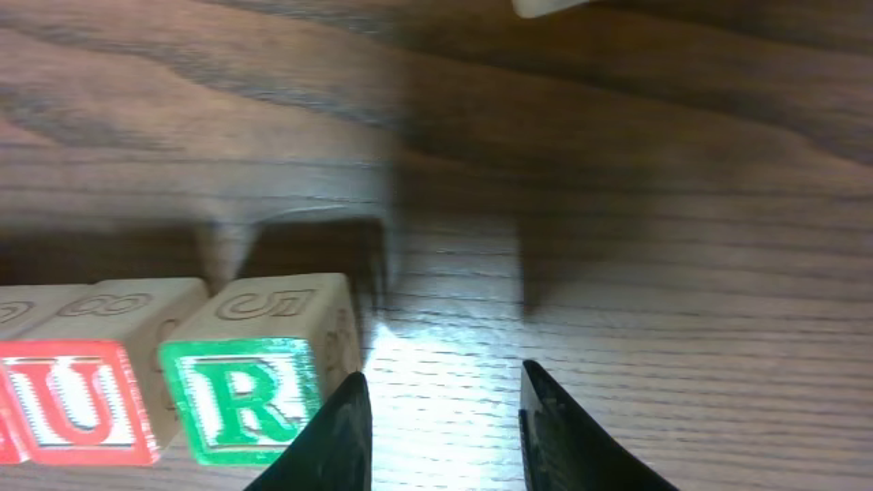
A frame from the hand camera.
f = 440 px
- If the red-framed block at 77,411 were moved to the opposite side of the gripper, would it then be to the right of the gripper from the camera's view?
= yes
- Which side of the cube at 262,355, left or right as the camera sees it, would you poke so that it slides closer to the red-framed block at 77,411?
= right
